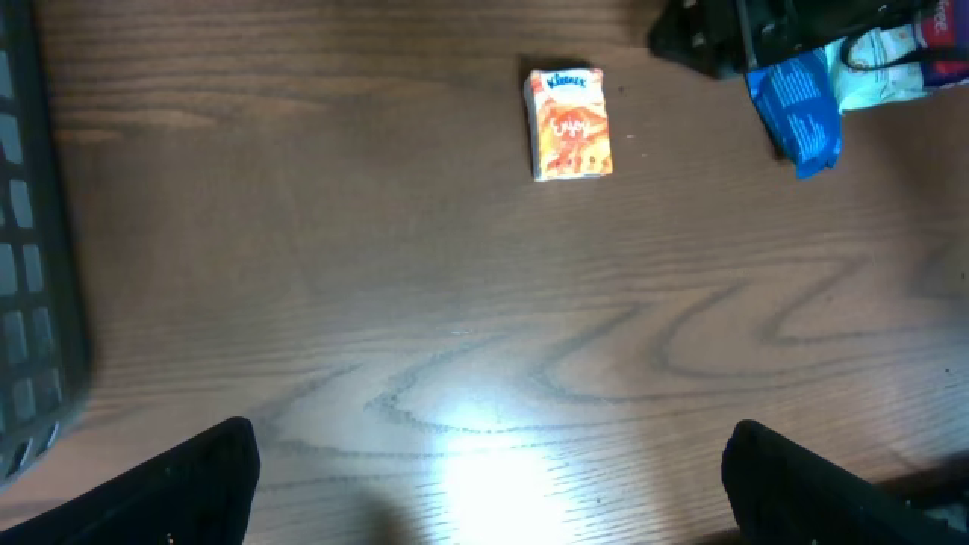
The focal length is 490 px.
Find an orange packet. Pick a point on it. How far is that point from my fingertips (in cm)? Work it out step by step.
Where the fingertips would meet: pixel (482, 447), depth ≈ 9.5 cm
Orange packet: pixel (563, 91), depth ≈ 33.8 cm
Ahead = object depth - fingertip depth = 33.8 - 9.5 = 24.3 cm
Right of the fingertips ≈ 5.4 cm
Down from the fingertips ≈ -15.9 cm
Total distance = √(ahead² + right² + down²) = √(24.3² + 5.4² + (-15.9)²) = 29.5 cm
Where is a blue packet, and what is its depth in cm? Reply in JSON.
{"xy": [792, 96], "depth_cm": 37.0}
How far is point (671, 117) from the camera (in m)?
0.381
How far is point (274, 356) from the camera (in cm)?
34.2
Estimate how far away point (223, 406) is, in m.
0.337
